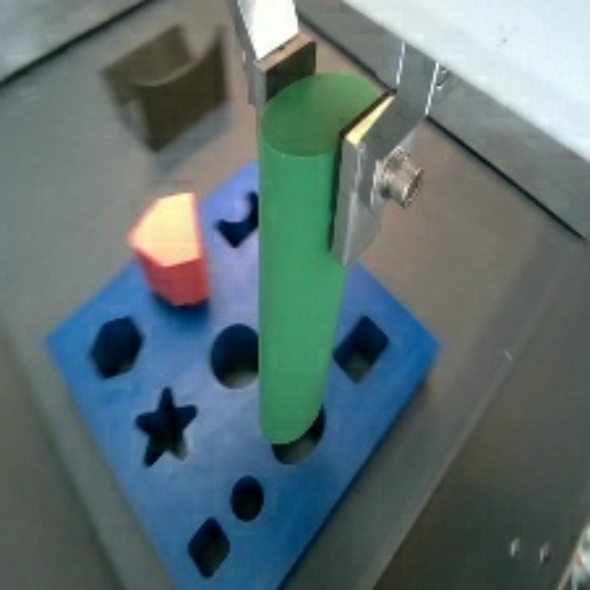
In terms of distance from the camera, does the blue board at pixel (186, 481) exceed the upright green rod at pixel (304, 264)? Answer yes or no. Yes.
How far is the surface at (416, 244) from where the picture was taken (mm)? I'd say 434 millimeters.
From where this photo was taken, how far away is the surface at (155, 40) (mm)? Close to 528 millimeters.
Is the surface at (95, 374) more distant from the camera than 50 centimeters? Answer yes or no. No.
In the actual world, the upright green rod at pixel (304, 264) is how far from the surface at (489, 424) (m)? Approximately 0.257 meters.
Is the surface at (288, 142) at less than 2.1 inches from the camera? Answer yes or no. No.
